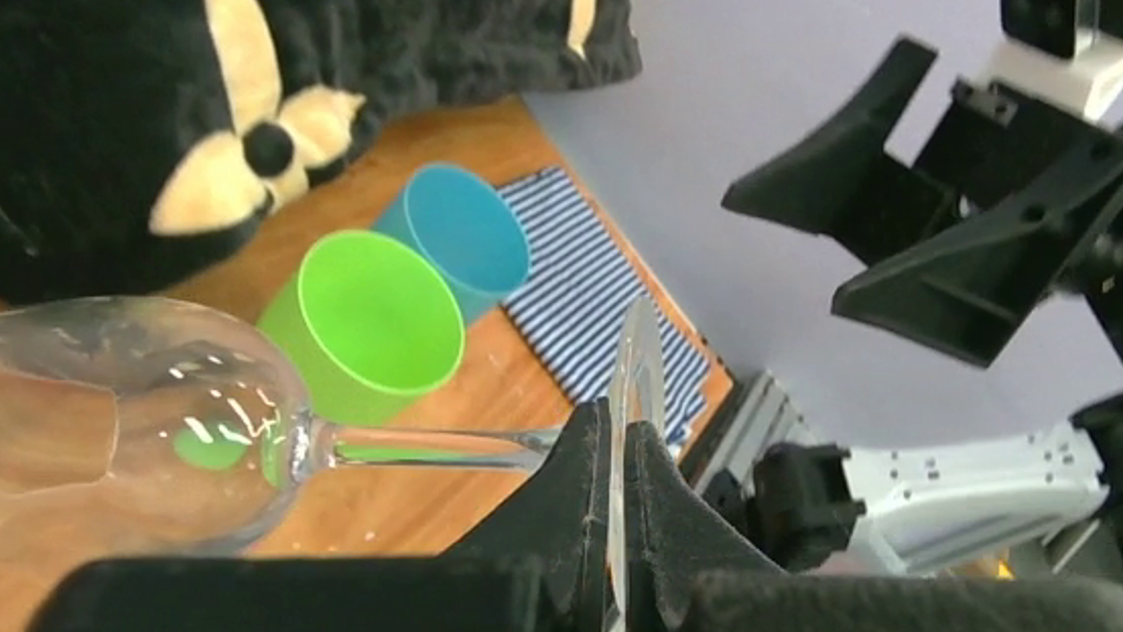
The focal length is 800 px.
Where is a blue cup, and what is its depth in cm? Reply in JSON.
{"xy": [449, 214], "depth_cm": 46.5}
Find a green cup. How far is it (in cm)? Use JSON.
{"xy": [368, 324], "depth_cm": 40.0}
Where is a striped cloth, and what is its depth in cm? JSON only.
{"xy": [579, 289], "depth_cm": 74.9}
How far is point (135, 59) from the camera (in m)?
0.338
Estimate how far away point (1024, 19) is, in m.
0.327
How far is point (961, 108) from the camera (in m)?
0.358
